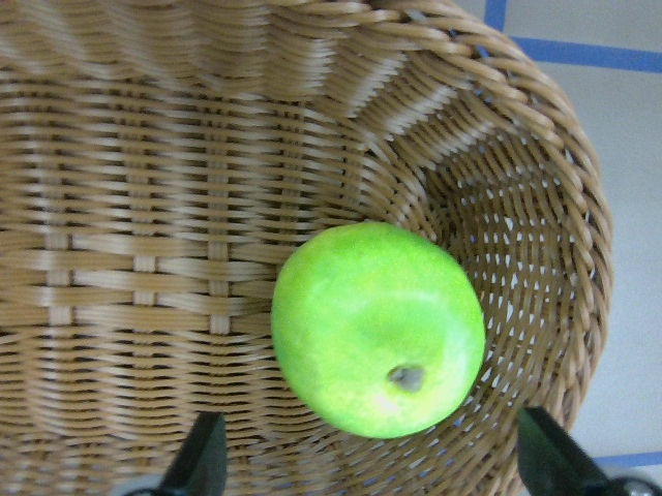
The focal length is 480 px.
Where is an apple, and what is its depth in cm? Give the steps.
Pixel: (378, 328)
Endpoints: (378, 222), (378, 437)
Span in pixels = 437 - 222 = 215 px
Real span ≈ 8.0 cm
Distance from the camera = focal length × real span / span in pixels = 480 × 8.0 / 215 = 17.9 cm
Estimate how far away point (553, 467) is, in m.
0.121
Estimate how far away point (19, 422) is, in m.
0.213
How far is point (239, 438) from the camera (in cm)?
23.9
